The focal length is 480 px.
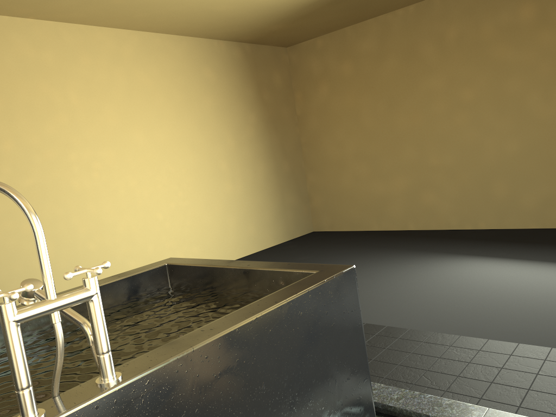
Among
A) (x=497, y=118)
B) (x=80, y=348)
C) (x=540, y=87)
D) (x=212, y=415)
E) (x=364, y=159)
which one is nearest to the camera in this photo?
(x=212, y=415)

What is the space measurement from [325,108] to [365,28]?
1.14 meters

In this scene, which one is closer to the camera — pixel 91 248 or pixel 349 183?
pixel 91 248

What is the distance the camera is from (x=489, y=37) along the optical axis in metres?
5.10

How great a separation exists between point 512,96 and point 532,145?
55 cm

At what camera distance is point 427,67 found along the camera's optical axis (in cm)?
557

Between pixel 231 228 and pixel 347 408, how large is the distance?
4314 mm

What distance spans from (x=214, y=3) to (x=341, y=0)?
1.37 meters

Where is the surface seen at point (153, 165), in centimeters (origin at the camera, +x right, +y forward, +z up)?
(-131, 504, 38)

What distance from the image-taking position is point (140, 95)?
497 cm

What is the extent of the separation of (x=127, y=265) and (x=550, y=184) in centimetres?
437

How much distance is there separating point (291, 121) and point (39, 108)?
3471 mm

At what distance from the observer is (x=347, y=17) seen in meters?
5.68

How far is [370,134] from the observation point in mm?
6192

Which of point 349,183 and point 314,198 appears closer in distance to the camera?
point 349,183

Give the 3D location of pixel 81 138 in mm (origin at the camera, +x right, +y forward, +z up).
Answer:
(-1826, 4466, 579)

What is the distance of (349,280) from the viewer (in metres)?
1.65

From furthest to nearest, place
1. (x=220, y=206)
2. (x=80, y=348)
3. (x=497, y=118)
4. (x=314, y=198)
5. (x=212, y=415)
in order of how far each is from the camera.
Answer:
(x=314, y=198) > (x=220, y=206) > (x=497, y=118) > (x=80, y=348) > (x=212, y=415)

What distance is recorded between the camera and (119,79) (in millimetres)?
4793

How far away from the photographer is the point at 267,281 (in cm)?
184

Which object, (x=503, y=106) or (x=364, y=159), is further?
(x=364, y=159)

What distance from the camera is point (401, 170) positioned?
6001mm

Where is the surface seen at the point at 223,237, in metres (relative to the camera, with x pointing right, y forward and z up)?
(-0.64, 5.73, -0.43)
